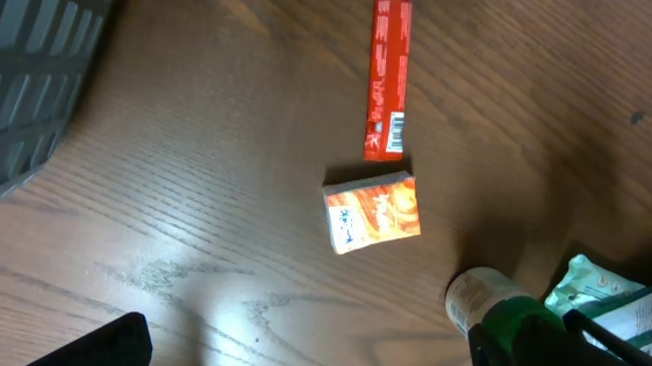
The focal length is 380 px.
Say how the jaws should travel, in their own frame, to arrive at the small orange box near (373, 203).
right by 36mm, down by 59mm, forward by 195mm
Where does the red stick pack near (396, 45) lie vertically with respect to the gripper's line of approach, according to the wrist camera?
up by 53mm
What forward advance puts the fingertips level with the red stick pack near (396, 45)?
243mm
